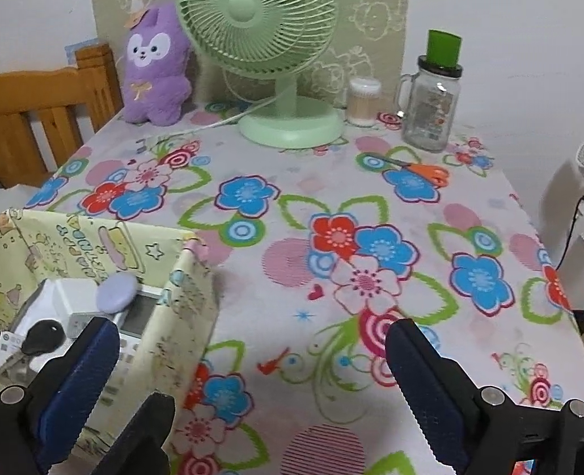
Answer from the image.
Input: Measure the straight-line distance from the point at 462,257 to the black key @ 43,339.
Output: about 40.3 cm
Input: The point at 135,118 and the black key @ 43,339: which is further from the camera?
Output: the point at 135,118
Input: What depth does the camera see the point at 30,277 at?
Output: about 26.5 cm
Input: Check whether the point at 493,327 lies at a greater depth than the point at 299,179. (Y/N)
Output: N
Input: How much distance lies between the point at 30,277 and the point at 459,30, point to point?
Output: about 72.9 cm
